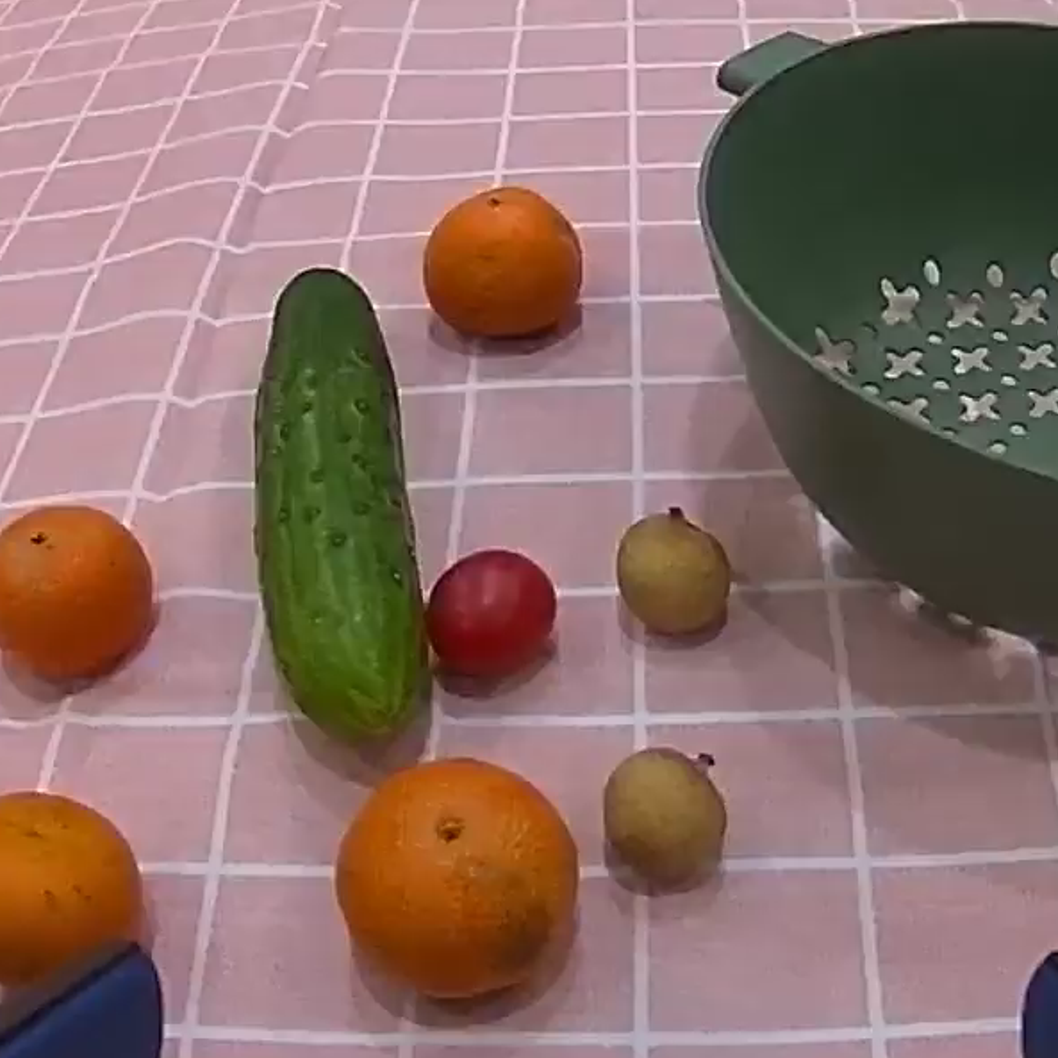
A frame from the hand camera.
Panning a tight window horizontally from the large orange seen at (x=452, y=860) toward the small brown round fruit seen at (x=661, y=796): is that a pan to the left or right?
right
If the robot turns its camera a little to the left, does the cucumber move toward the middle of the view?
yes
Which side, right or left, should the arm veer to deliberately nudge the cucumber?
left
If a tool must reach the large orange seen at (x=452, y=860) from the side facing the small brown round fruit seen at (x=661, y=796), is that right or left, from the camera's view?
right
